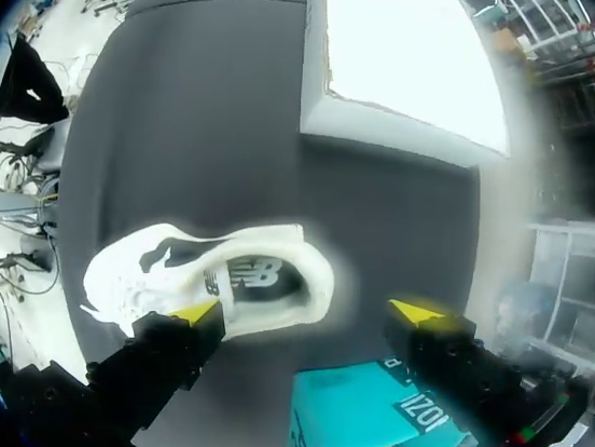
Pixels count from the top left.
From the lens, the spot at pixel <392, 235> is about 28.6 centimetres away.
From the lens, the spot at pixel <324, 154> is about 26.3 centimetres away.
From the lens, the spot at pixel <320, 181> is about 26.5 centimetres away.
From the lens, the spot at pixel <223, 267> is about 17.3 centimetres away.
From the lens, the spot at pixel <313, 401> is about 21.4 centimetres away.
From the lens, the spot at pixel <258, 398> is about 26.8 centimetres away.
